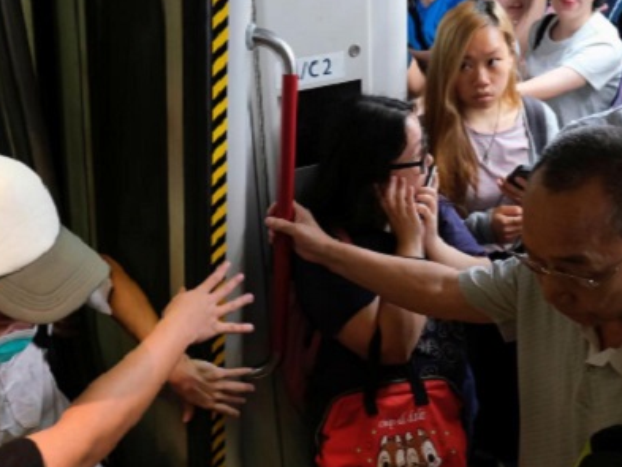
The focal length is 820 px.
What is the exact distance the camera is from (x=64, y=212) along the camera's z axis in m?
2.82

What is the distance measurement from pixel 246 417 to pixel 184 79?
1.09 meters

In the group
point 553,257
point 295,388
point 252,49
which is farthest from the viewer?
point 295,388

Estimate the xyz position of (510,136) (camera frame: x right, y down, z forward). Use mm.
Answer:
(721, -349, 2952)

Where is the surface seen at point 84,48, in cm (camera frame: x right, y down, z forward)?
(-71, -58, 254)

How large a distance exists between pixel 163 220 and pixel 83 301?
0.59m

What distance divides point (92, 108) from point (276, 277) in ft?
2.73

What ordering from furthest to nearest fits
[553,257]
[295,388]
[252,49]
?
[295,388], [252,49], [553,257]

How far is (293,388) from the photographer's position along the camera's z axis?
2.49m

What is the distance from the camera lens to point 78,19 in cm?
254

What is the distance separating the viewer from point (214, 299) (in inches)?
80.1

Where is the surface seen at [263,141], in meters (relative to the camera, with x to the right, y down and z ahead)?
(-0.13, -0.26, 2.27)

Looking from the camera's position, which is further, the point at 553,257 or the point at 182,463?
the point at 182,463

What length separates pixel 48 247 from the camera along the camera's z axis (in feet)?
5.61

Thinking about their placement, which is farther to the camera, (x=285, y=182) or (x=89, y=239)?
(x=89, y=239)

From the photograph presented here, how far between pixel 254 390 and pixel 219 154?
0.74 metres

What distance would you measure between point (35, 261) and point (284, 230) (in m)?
0.73

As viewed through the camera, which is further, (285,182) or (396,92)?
(396,92)

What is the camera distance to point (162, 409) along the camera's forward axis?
8.23 feet

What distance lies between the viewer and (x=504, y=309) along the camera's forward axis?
193 cm

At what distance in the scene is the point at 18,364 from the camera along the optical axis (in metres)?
1.95

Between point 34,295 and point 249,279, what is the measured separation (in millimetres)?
811

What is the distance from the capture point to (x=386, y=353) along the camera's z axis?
7.36 feet
